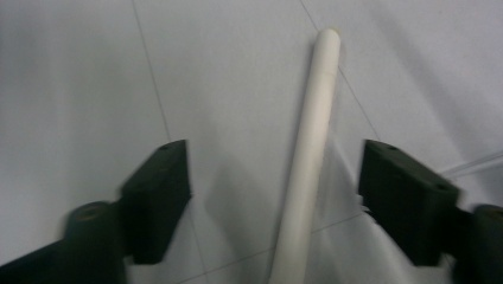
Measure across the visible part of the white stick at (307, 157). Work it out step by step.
Physical size ≈ 1.2 cm
Edge pixels: (293, 155), (322, 159)
Size in the image = sqrt((322 - 293)^2 + (159 - 155)^2) = 29 px
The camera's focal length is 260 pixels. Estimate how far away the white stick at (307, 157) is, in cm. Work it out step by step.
Depth = focal length * physical size / size in the image = 260 * 1.2 / 29 = 10.8 cm
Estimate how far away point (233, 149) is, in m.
0.120
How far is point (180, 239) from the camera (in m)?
0.108
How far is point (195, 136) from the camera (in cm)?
12.3
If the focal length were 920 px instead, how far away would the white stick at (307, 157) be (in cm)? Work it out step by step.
Depth = focal length * physical size / size in the image = 920 * 1.2 / 29 = 38.1 cm
